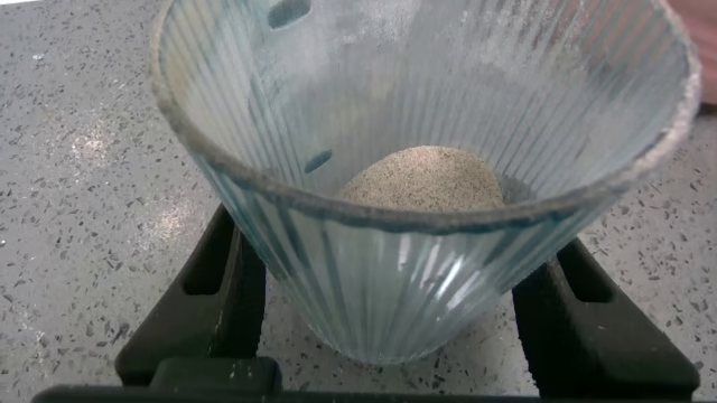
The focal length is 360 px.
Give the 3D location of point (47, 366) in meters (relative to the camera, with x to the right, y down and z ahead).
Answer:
(-0.122, 0.067, 0.144)

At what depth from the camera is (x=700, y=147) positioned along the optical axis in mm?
174

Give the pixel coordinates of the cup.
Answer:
[415, 258]

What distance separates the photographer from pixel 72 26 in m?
0.242

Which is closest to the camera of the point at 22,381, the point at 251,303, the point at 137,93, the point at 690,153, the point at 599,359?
the point at 599,359

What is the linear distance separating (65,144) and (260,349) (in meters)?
0.159

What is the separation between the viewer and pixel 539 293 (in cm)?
8.8

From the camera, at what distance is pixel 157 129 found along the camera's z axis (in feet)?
0.650

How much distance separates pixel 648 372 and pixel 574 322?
1.3 centimetres

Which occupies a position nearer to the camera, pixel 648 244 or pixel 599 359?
pixel 599 359

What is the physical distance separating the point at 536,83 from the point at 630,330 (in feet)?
0.216

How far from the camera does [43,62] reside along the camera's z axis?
8.95 inches

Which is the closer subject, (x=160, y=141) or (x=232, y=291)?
(x=232, y=291)

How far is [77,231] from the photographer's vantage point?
0.563ft

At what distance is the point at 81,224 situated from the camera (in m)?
0.173

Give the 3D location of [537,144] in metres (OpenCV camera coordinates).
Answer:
(0.053, -0.016, 0.104)

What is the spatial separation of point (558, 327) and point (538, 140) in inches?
2.05

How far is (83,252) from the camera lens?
166mm
